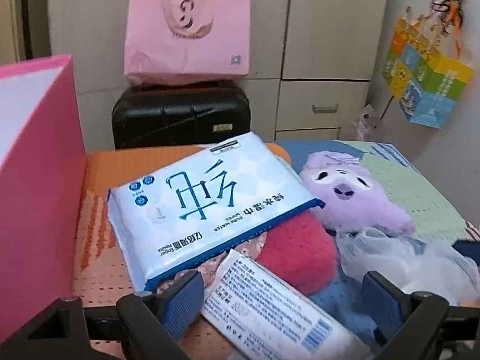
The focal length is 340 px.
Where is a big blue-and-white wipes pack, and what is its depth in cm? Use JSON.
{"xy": [208, 204], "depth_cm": 20.2}
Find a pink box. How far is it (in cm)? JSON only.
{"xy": [12, 199], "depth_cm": 11.4}
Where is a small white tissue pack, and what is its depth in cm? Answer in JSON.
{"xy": [280, 313], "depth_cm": 15.9}
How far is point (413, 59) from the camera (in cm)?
75.4
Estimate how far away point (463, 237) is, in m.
0.274
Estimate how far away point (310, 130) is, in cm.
118.9
